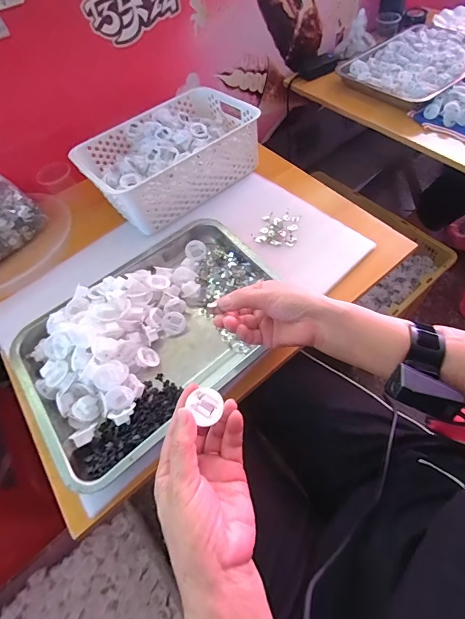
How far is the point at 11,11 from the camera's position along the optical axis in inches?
22.57

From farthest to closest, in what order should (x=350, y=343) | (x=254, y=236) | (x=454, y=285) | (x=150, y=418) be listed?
(x=454, y=285) → (x=254, y=236) → (x=150, y=418) → (x=350, y=343)

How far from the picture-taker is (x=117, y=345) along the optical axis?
0.523m

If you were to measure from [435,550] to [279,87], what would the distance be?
1.009 m

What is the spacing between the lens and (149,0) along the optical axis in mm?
648

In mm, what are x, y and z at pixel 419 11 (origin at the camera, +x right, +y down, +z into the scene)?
(505, -811, 856)

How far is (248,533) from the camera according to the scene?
12.58 inches

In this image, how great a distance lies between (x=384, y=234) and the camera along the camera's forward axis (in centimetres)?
60.1

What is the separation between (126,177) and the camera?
664 mm

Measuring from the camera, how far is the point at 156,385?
0.537m

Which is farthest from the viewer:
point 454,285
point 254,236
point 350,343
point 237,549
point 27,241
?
point 454,285

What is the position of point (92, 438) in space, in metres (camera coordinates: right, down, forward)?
(-0.174, 0.158, 0.507)

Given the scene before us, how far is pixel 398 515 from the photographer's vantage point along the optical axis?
0.367 meters

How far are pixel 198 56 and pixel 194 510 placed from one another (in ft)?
2.821

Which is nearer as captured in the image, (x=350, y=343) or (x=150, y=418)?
(x=350, y=343)

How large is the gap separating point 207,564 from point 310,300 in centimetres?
24.6

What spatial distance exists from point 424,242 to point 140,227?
0.689 meters

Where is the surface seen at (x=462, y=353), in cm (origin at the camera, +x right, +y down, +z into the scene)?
(24.6, 4.6, 37.5)

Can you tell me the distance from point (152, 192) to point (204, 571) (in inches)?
20.86

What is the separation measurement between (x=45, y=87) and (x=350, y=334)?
2.374 ft

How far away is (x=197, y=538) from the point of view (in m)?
0.296

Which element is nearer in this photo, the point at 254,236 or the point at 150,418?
the point at 150,418
